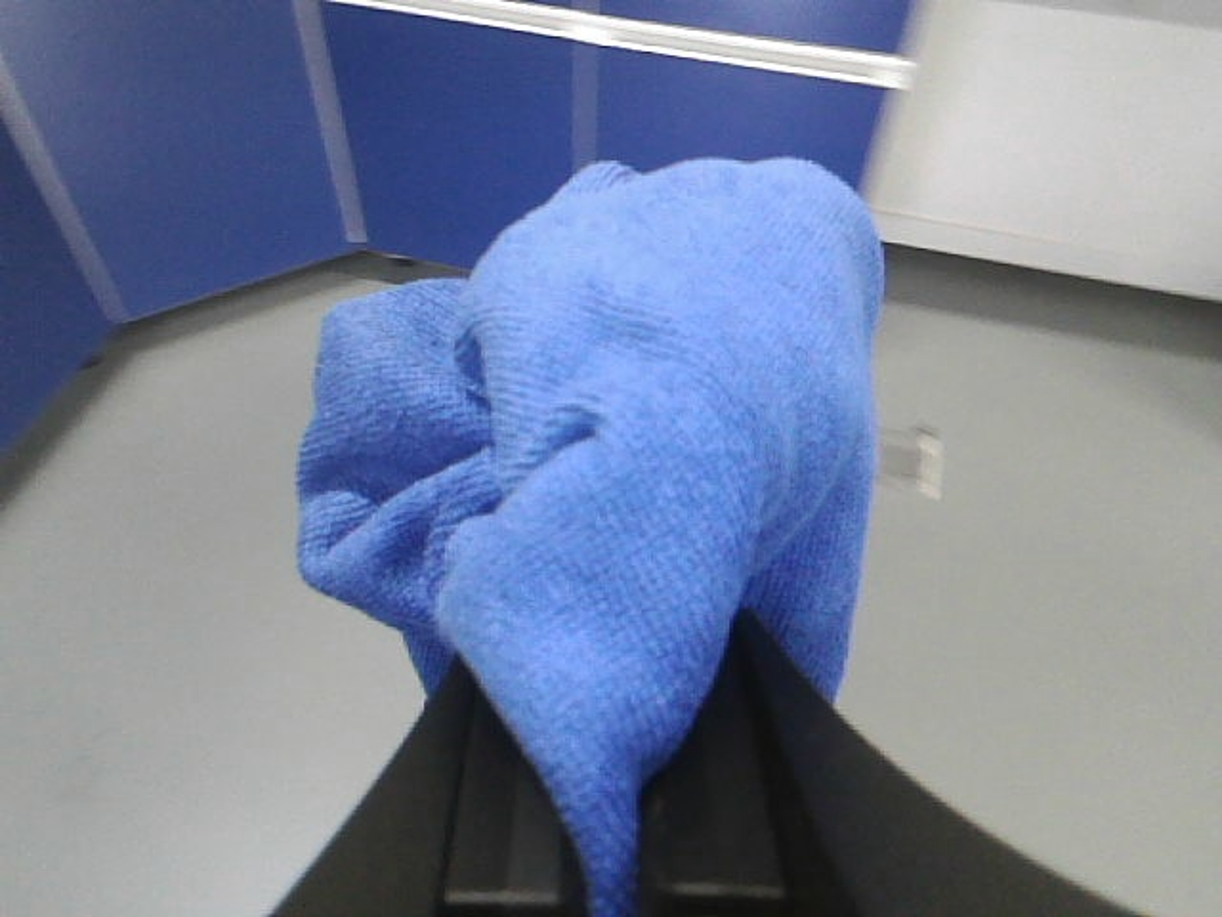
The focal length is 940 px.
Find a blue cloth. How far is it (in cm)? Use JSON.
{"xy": [592, 447], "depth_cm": 9.2}
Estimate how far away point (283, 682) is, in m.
1.16
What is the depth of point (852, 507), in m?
0.13
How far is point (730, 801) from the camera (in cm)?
8.6
